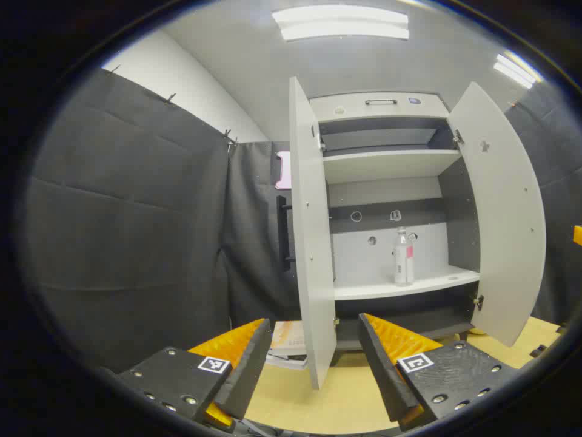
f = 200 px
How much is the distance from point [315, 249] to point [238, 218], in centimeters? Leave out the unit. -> 92.5
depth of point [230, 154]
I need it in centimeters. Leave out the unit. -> 133.3
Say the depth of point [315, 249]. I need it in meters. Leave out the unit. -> 0.319
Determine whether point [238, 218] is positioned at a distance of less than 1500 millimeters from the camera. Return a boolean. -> True
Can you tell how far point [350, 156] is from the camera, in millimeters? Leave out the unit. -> 568
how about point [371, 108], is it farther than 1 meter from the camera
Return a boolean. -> False
